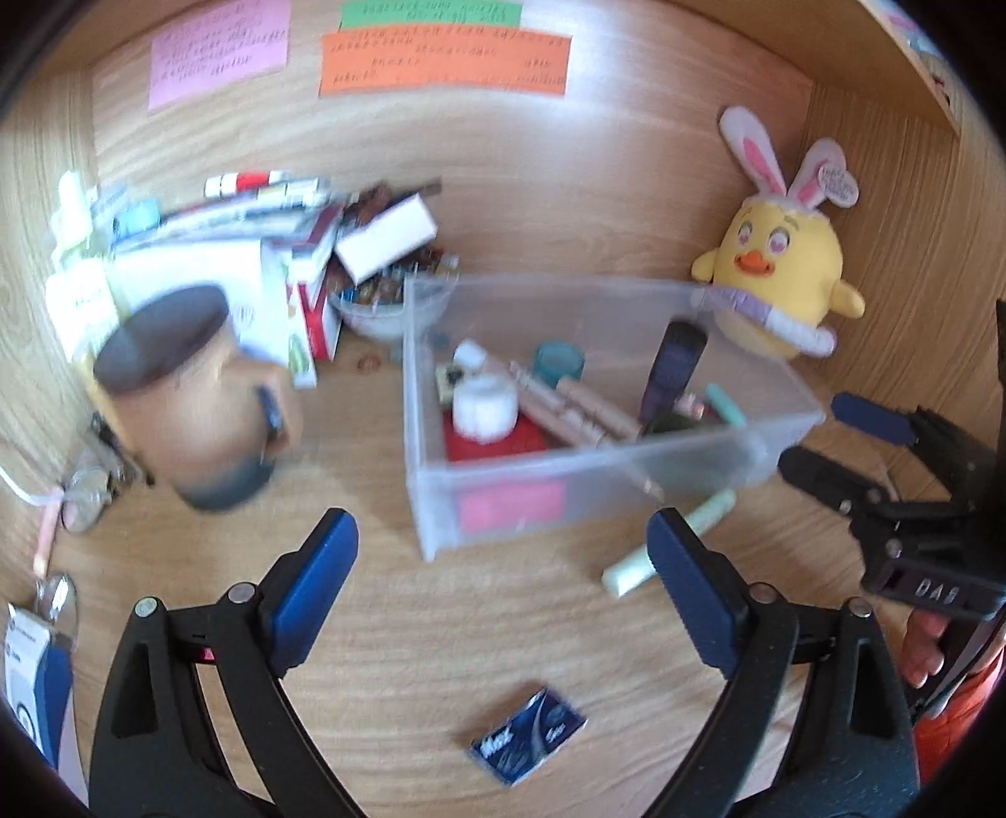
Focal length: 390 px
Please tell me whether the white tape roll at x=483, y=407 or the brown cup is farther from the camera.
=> white tape roll
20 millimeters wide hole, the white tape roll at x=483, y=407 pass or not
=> nope
